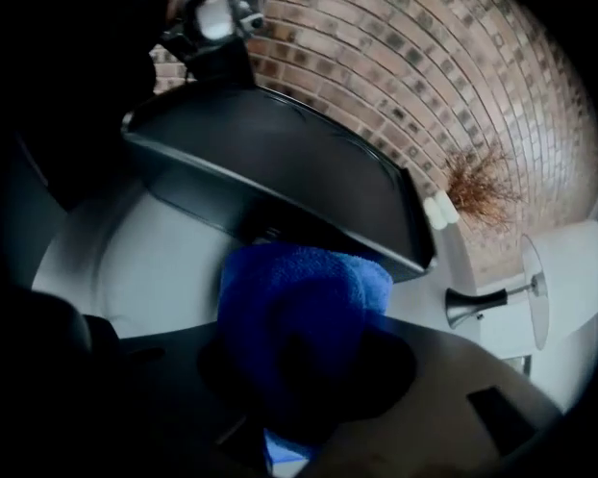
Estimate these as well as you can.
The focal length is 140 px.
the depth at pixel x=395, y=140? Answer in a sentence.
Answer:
Pixel x=395, y=140 lies at roughly 40.3cm from the camera.
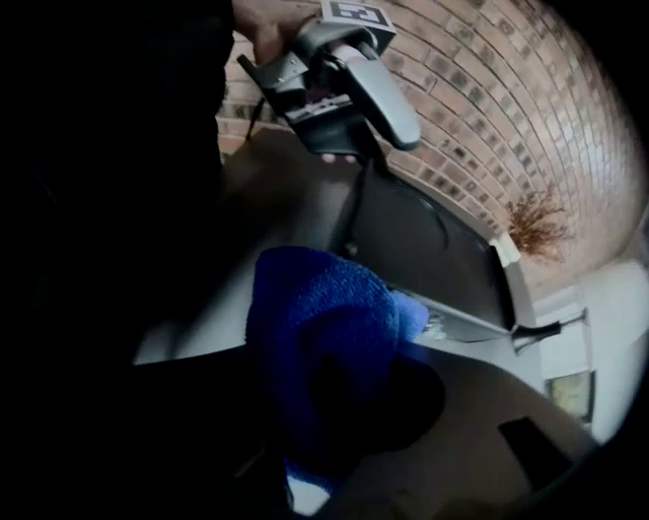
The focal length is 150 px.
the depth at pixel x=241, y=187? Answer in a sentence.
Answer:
Pixel x=241, y=187 lies at roughly 19.9cm from the camera.
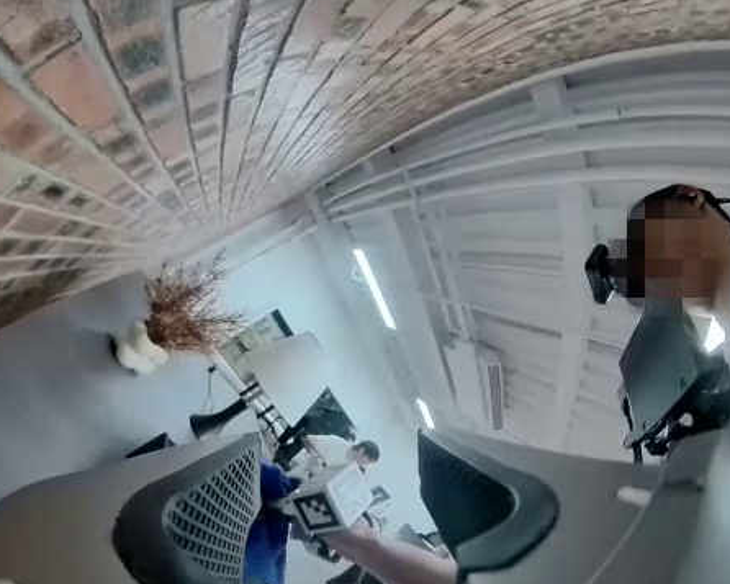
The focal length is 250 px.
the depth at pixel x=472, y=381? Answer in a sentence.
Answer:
Pixel x=472, y=381 lies at roughly 291.5cm from the camera.
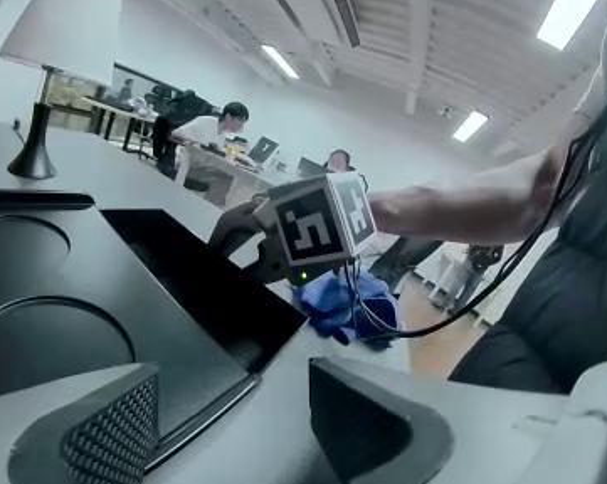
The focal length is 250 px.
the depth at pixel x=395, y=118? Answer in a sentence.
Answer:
Pixel x=395, y=118 lies at roughly 423.7cm from the camera.
